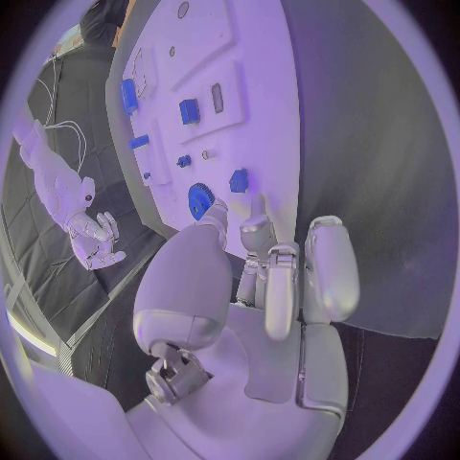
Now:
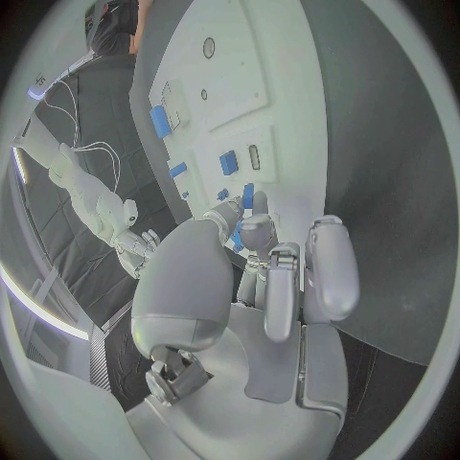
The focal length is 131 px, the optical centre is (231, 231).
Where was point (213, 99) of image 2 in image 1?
[180, 52]
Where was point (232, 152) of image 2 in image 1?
[194, 101]
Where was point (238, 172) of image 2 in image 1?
[200, 123]
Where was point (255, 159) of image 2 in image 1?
[218, 100]
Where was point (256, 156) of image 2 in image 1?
[219, 97]
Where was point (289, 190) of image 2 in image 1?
[257, 130]
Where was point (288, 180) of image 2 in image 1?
[255, 118]
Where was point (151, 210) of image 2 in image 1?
[118, 212]
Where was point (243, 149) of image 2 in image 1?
[206, 93]
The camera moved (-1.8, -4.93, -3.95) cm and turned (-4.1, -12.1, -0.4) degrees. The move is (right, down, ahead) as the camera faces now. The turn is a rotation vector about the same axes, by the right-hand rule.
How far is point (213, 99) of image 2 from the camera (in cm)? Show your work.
Match in image 1: (180, 52)
Lens distortion: too large to triangulate
Depth by eye ~ 13.3 cm
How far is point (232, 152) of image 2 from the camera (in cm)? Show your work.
Match in image 1: (194, 101)
Lens distortion: too large to triangulate
Depth by eye ~ 15.6 cm
